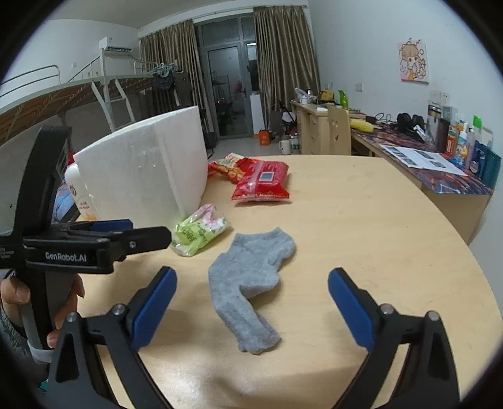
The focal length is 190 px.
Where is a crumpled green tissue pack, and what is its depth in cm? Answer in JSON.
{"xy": [198, 233], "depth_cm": 23.0}
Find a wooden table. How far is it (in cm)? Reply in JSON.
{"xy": [362, 220], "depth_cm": 25.3}
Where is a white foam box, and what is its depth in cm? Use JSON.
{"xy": [141, 182], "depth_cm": 21.8}
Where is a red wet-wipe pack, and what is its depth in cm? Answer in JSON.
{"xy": [261, 182], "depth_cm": 29.8}
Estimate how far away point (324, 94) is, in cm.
219.1
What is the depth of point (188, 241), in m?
0.230
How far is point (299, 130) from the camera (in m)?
2.471
